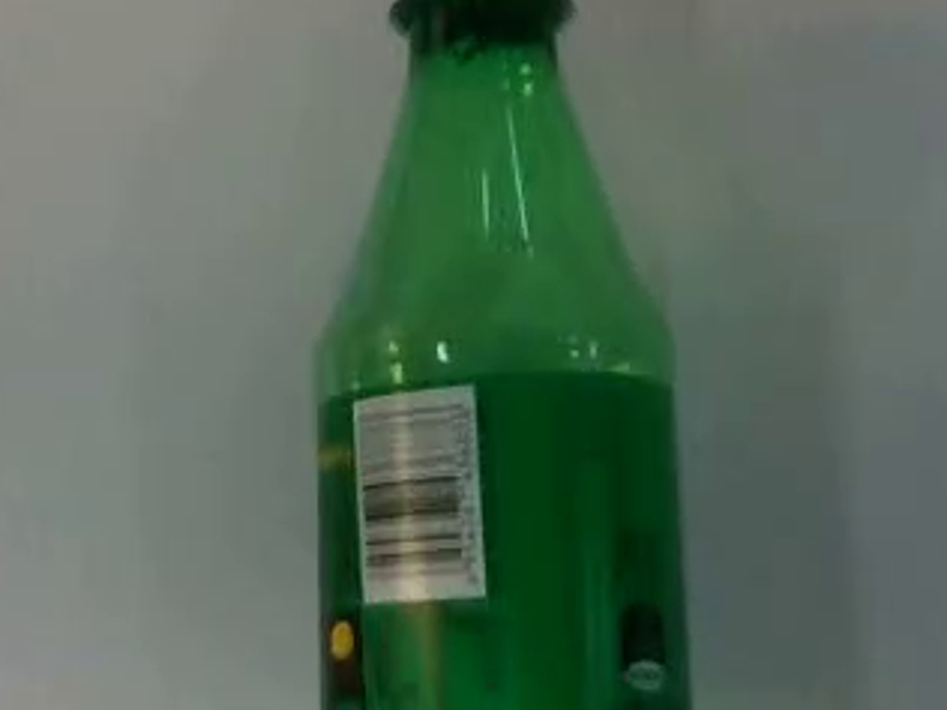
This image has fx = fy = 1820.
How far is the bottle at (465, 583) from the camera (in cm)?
30.1
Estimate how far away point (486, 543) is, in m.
0.289
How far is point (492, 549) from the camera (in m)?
0.289
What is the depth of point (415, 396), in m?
0.297
